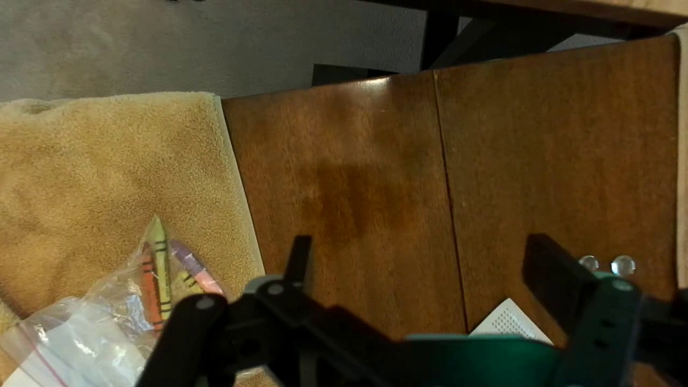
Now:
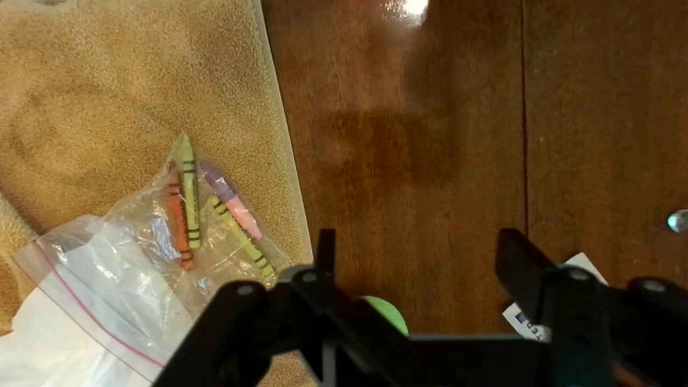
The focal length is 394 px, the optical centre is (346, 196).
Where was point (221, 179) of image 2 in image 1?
[190, 255]
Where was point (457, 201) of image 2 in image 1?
[399, 261]
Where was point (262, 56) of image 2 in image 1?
[224, 149]
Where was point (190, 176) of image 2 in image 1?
[162, 254]
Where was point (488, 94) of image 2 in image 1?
[416, 169]
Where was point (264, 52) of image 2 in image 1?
[225, 145]
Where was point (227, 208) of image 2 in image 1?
[195, 281]
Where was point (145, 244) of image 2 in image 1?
[121, 320]
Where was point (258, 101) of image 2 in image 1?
[221, 186]
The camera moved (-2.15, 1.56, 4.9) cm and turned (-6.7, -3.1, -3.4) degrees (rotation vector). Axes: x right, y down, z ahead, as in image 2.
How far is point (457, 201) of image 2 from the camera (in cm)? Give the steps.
In image 1: (399, 261)
Lens distortion: small
Without the rotation = (399, 261) rotated by (6.7, 3.1, 3.4) degrees = (417, 218)
Shift in x = 417 − 457 = -40 px
Pixels from centre = 417 − 346 = 71 px
Depth = (focal length × move right − pixels from centre × move ahead) ÷ shift = (394 × (-2.15) − 71 × 4.9) ÷ (-40) = (-847.1 − 347.9) ÷ (-40) = -1195 ÷ (-40) = 29.9 cm
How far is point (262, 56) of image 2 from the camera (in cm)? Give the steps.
In image 1: (224, 149)
Lens distortion: small
Without the rotation = (224, 149) rotated by (6.7, 3.1, 3.4) degrees = (249, 96)
Shift in y = 96 − 56 = 40 px
Pixels from centre = 96 − 196 = -100 px
Depth = (focal length × move down − pixels from centre × move ahead) ÷ shift = (394 × 1.56 − (-100) × 4.9) ÷ 40 = (614.64 − (-490)) ÷ 40 = 1104.64 ÷ 40 = 27.6 cm
